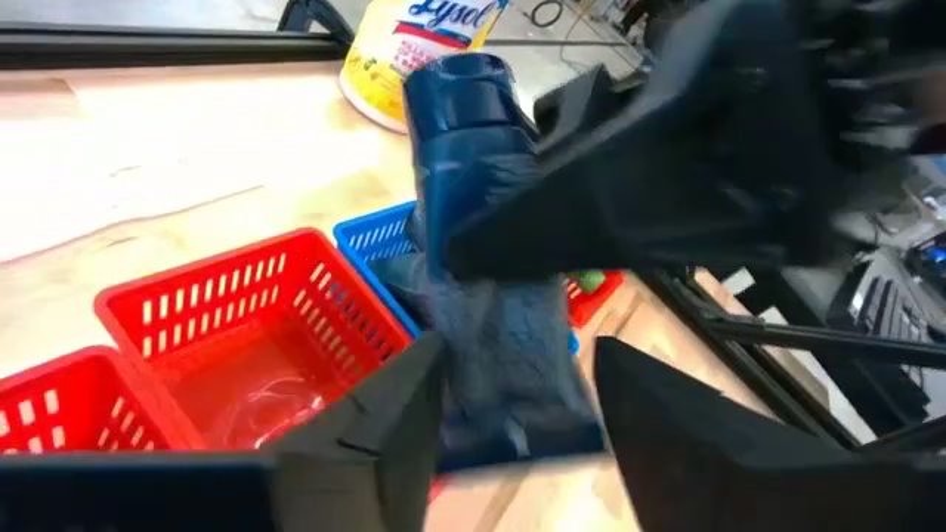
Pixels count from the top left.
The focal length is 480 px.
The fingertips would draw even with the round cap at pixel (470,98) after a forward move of 31 mm.
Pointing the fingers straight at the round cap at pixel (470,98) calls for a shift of 12 mm to the left and 55 mm up.
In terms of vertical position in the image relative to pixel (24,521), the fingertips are further up.
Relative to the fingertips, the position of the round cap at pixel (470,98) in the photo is higher.
